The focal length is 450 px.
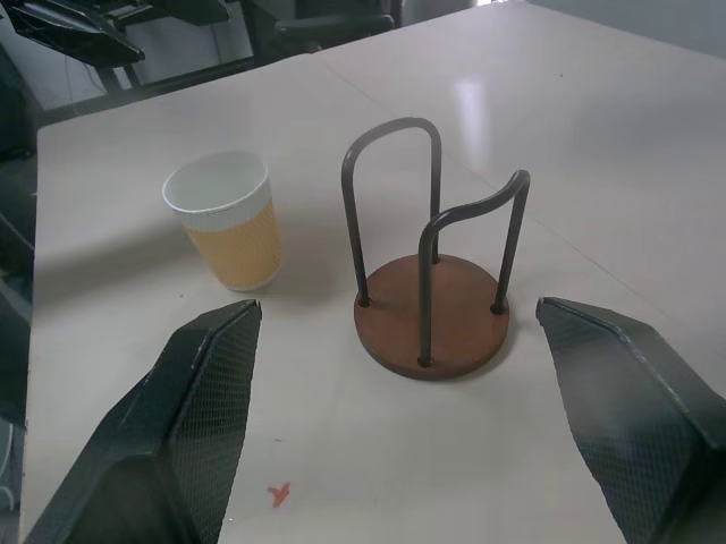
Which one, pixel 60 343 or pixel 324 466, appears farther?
pixel 60 343

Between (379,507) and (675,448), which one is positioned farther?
(379,507)

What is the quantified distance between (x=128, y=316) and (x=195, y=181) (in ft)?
0.385

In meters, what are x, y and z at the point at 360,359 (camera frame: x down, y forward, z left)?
(0.056, 0.285, -0.002)

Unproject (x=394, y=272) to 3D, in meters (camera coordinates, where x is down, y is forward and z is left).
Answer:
(0.001, 0.328, -0.027)

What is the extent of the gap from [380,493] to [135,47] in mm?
249

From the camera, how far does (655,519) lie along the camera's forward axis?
2.58 inches

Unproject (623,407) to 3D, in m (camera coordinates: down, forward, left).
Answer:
(0.022, 0.072, -0.043)

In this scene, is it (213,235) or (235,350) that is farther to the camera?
(213,235)

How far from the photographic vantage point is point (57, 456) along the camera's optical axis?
0.871ft

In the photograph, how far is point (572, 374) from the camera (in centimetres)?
8.8

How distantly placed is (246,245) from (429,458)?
0.582 ft

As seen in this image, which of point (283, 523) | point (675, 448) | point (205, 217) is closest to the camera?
point (675, 448)

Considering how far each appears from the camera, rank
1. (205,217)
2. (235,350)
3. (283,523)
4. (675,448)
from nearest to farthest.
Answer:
(675,448), (235,350), (283,523), (205,217)

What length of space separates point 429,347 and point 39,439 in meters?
0.246

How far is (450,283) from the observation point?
31.4 cm

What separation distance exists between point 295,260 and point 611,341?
29.7 cm

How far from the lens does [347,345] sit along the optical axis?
0.295 metres

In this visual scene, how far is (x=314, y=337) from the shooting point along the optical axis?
0.989ft

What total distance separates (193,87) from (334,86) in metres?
0.213

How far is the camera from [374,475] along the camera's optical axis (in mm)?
234

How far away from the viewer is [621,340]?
0.241 ft

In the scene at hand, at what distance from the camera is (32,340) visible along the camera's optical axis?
33.0cm
